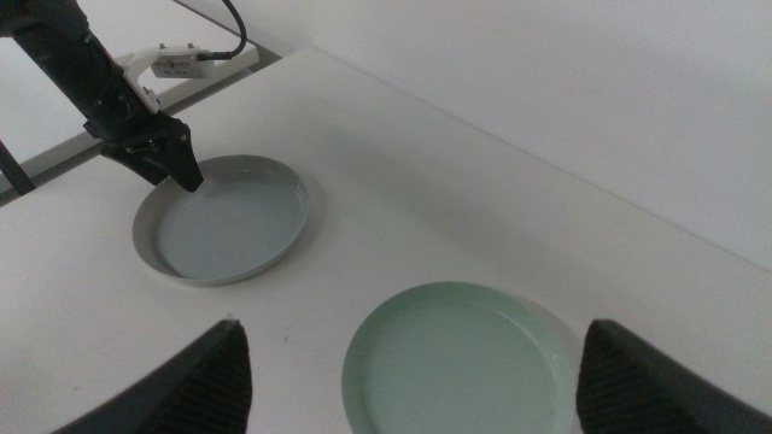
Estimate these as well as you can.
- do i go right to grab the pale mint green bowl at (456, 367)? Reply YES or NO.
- YES
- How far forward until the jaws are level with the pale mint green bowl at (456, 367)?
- Something like 30.5 cm.
